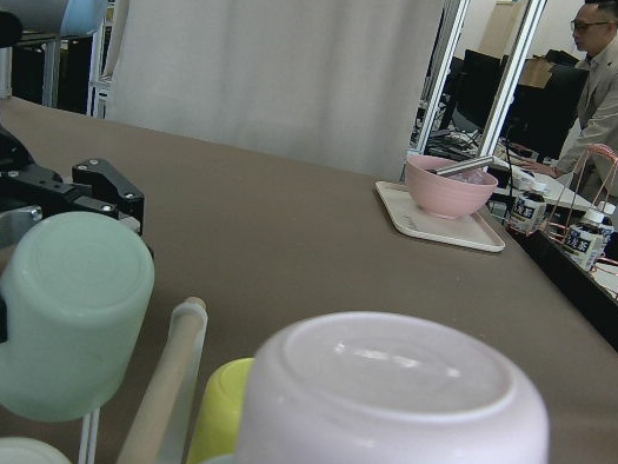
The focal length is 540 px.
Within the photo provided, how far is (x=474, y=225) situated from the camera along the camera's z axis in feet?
3.761

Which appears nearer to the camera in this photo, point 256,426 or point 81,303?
point 256,426

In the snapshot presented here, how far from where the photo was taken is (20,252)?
0.244 meters

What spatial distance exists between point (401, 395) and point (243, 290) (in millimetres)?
613

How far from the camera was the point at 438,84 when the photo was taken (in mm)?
1887

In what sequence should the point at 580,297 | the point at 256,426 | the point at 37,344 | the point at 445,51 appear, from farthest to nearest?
the point at 445,51 > the point at 580,297 > the point at 37,344 > the point at 256,426

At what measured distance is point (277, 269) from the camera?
773mm

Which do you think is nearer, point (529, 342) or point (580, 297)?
point (529, 342)

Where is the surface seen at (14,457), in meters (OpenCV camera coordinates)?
(-0.111, 0.085, 0.208)

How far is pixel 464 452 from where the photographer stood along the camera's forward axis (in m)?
0.089

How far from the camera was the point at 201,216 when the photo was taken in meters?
0.888

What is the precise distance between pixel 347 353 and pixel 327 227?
86.3cm

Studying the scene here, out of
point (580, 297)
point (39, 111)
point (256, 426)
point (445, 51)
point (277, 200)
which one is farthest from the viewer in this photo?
point (445, 51)

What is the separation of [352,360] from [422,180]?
3.461 feet

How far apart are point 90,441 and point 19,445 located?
7.2cm

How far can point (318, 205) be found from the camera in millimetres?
1064

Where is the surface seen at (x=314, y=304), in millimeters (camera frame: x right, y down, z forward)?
(8, 93, 704)

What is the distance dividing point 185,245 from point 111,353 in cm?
52.2

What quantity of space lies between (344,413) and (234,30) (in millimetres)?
1871

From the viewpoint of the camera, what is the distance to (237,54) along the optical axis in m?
1.829

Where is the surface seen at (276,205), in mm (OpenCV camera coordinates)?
(-61, -50, 1012)

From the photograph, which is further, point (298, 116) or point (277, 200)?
point (298, 116)

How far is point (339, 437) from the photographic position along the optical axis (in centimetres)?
8.8
